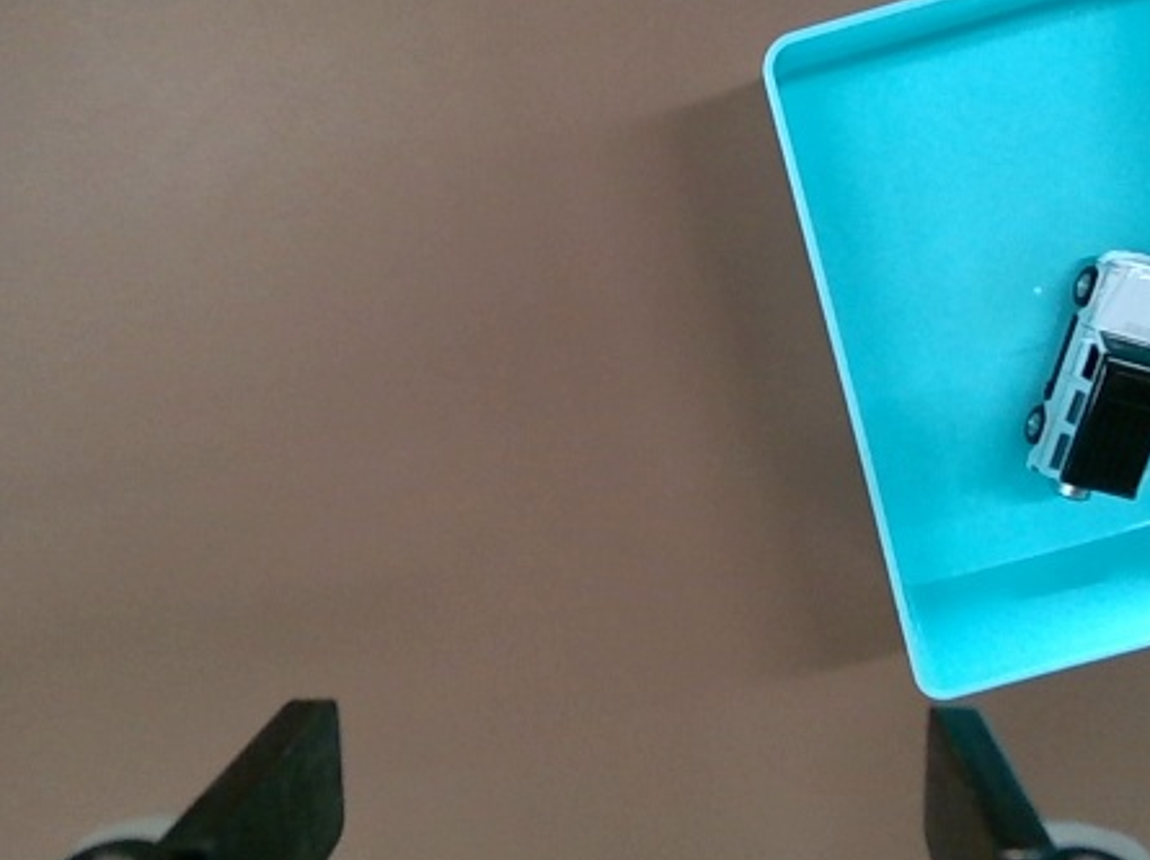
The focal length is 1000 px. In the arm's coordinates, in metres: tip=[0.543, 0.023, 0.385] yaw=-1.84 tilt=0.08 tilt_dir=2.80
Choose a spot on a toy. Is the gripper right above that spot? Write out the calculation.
Toy: at (1097, 424)
Where the gripper would land: (686, 333)
Offset right in the picture ≈ 0.208 m
Offset up in the picture ≈ -0.040 m
Picture right, in the arm's axes = (cos(yaw), sin(yaw)) = (cos(-1.84), sin(-1.84)) = (-0.266, -0.964)
Picture up, in the arm's axes = (-sin(yaw), cos(yaw)) = (0.964, -0.266)
Move = offset right · picture right + offset up · picture up = 0.208 · (-0.266, -0.964) + (-0.040) · (0.964, -0.266) = (-0.094, -0.190) m
Goal = tip + move = (0.543, 0.023) + (-0.094, -0.190) = (0.449, -0.167) m
Length of the move = √((-0.094)² + (-0.190)²) = 0.212 m
Lined up (within 0.02 m)? 0.212 ≥ 0.02, so no
